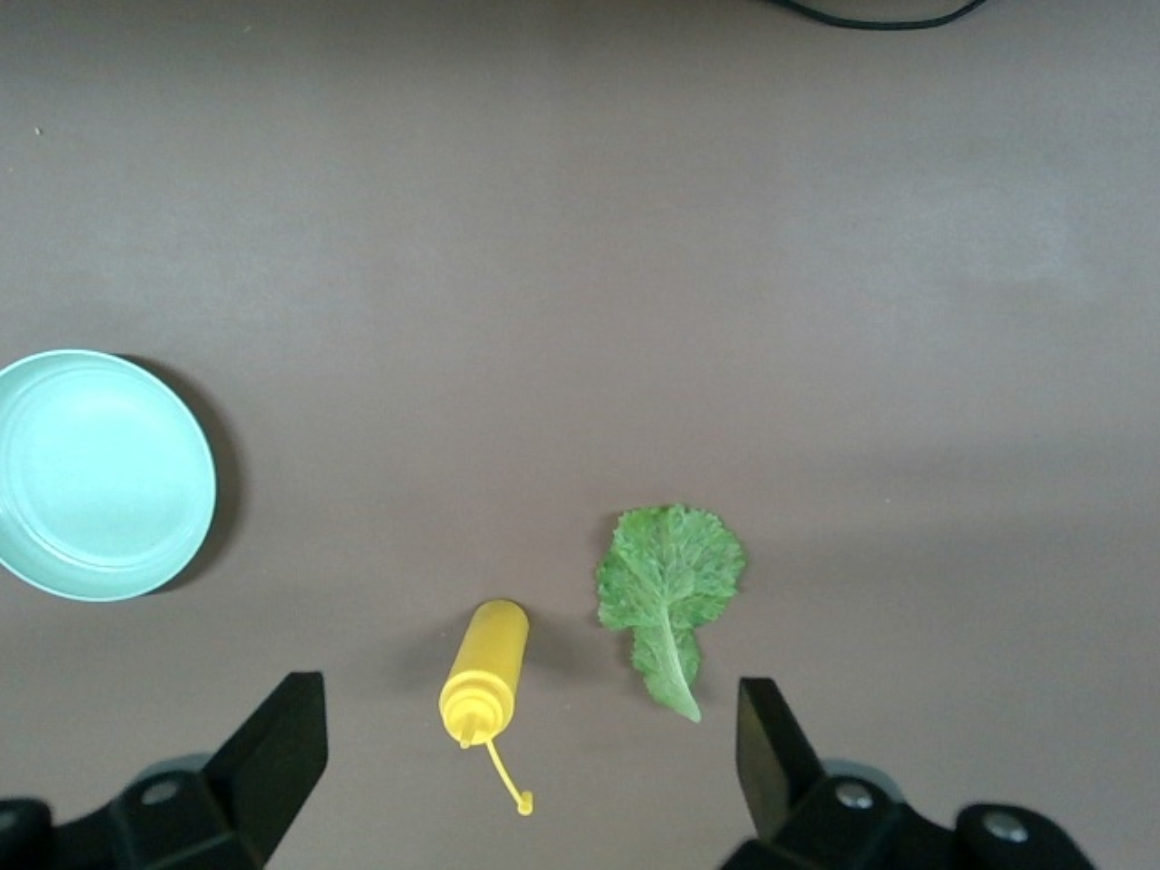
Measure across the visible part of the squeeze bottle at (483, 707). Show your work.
Physical size ≈ 4.8 cm
Endpoints: (439, 709), (515, 707)
Apparent size = √((515 - 439)² + (709 - 707)²) = 76 px
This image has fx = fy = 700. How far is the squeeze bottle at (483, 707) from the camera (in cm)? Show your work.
Depth = focal length · physical size / apparent size = 700 · 4.8 / 76 = 44.2 cm
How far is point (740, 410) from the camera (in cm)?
55.3
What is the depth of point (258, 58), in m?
0.518
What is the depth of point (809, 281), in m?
0.540
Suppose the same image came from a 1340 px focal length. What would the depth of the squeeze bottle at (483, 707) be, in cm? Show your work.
Depth = focal length · physical size / apparent size = 1340 · 4.8 / 76 = 84.6 cm
